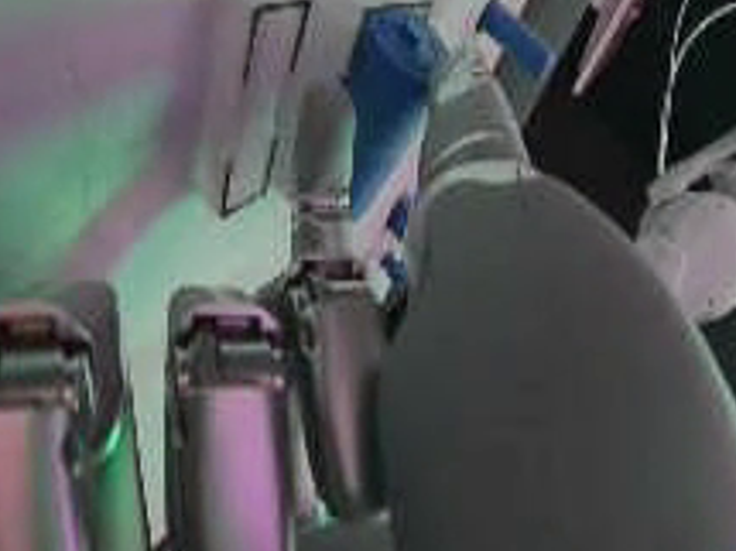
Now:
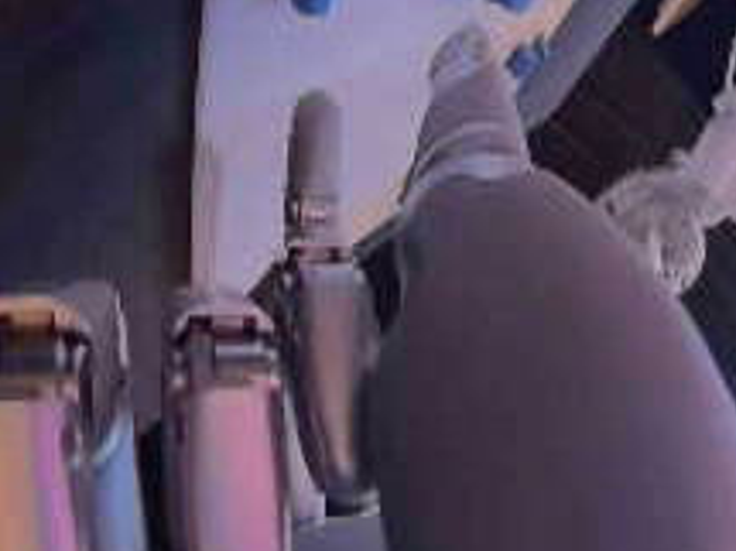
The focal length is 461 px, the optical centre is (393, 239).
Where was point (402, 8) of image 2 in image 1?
[173, 267]
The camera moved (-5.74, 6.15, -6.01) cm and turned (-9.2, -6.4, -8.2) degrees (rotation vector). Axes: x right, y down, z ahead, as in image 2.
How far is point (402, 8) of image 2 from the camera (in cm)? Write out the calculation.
Match in image 1: (173, 267)
Lens distortion: too large to triangulate
Estimated depth ~ 20.3 cm
